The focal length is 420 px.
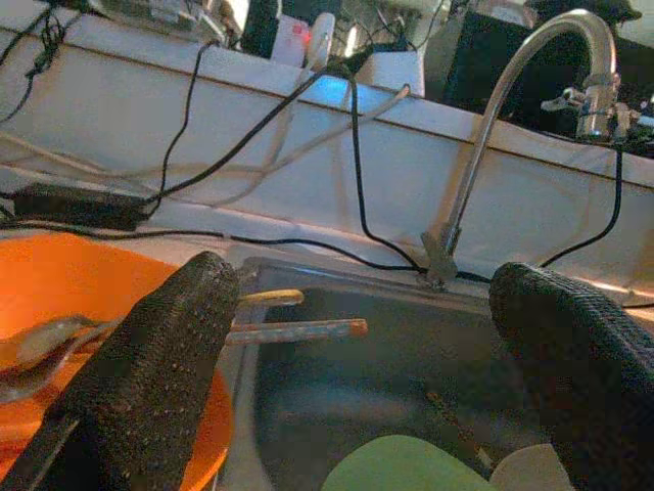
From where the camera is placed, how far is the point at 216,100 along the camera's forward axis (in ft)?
1.655

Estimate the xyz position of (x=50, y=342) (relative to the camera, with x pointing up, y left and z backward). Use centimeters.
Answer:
(-5.5, 16.2, -23.9)

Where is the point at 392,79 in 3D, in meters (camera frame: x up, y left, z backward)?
(0.201, -0.074, -0.494)

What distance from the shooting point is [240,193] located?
0.560m

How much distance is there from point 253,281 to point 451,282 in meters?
0.300

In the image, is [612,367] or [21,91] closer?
[612,367]

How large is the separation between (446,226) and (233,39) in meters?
0.368

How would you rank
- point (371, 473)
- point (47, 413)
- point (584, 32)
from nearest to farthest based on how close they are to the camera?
point (47, 413)
point (584, 32)
point (371, 473)

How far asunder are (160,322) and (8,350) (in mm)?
234

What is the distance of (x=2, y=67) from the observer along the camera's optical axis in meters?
0.479

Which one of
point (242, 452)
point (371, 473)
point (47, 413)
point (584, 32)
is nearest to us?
point (47, 413)

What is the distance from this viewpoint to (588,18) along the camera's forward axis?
1.182ft

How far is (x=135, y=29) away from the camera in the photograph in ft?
1.529

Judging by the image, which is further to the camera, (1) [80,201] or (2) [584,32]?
(1) [80,201]

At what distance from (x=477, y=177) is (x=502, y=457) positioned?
1.202ft

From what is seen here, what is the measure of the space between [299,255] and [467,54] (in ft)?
1.273

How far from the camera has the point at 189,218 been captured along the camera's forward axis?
21.92 inches

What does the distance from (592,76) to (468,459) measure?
0.442 metres

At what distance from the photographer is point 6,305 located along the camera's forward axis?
0.907 ft

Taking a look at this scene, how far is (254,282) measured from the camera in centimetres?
46.6

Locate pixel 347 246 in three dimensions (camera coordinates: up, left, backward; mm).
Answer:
(2, -24, -592)

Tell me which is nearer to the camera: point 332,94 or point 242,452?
point 242,452

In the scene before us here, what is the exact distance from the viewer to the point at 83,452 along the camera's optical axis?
0.178ft
